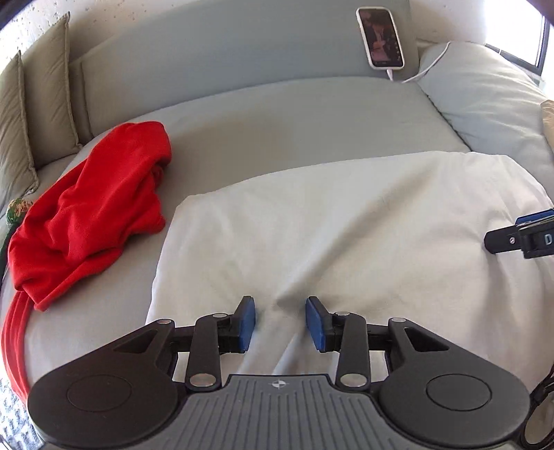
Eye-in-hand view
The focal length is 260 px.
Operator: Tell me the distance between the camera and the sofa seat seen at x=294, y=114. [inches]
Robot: 13.3in.
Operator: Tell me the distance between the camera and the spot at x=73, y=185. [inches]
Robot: 9.0in.
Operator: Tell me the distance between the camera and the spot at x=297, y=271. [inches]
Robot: 6.7in.
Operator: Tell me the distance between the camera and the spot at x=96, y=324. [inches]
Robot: 6.4in.
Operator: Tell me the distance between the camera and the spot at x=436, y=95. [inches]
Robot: 14.1in.
